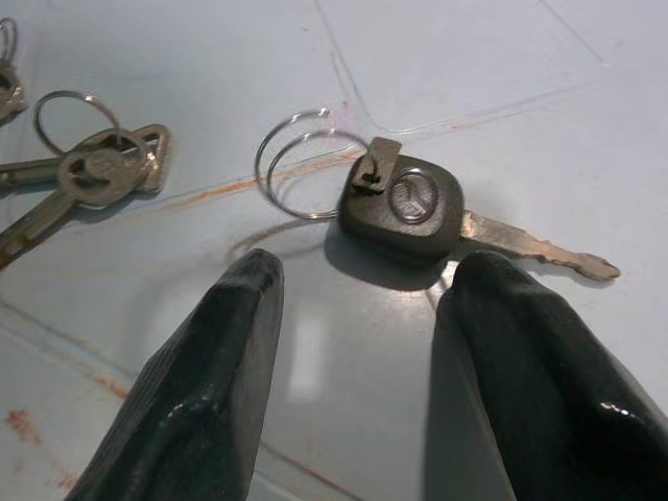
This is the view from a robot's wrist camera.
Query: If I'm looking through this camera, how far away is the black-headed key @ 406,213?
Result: Estimated at 10.2 cm.
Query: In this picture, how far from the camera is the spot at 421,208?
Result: 10.3 cm from the camera.
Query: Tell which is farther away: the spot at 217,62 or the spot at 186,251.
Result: The spot at 217,62, by depth.
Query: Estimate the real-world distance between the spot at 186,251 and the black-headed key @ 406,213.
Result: Close to 5.9 cm.
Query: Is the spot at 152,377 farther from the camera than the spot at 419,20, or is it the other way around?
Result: The spot at 419,20 sits farther back.
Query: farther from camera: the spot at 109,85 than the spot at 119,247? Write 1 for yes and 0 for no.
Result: 1
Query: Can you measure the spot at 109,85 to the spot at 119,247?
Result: That's roughly 6.1 cm.
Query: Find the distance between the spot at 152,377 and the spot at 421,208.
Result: Estimated: 6.8 cm.
